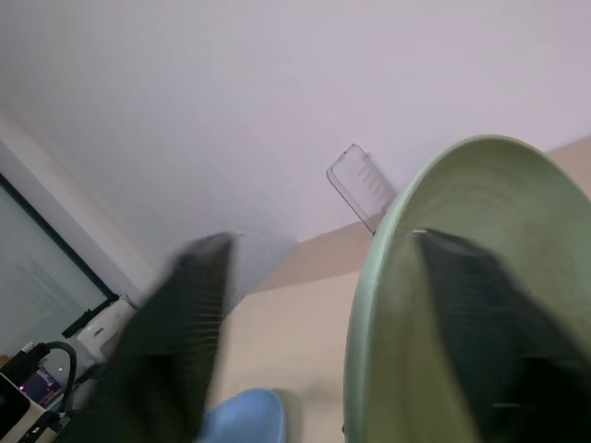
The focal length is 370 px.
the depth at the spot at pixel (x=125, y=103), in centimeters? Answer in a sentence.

The z-distance from the camera to the spot at pixel (x=125, y=103) is 102.7 cm.

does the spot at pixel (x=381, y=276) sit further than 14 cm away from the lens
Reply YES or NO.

NO

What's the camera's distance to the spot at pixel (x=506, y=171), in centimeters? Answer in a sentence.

Along the camera's viewing axis, the spot at pixel (x=506, y=171) is 15.9 cm out.

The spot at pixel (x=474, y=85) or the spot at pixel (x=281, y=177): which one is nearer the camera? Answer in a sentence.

Comparing the spot at pixel (x=474, y=85) and the spot at pixel (x=281, y=177), the smaller distance from the camera belongs to the spot at pixel (x=474, y=85).

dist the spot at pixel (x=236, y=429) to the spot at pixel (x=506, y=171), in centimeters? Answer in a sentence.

The vector from the spot at pixel (x=236, y=429) to the spot at pixel (x=506, y=171) has a length of 41.1 cm.

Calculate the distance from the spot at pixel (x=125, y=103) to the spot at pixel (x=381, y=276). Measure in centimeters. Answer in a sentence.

The Euclidean distance from the spot at pixel (x=125, y=103) to the spot at pixel (x=381, y=276) measures 111.7 cm.

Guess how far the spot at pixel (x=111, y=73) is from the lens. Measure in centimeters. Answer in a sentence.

The distance from the camera to the spot at pixel (x=111, y=73) is 97.7 cm.

